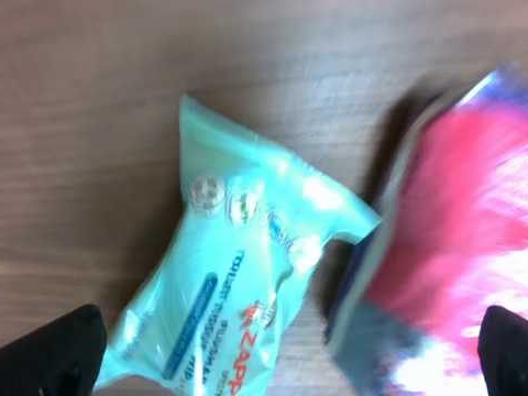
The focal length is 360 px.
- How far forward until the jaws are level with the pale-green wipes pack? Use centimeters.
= 3.5
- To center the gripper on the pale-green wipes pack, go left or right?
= left
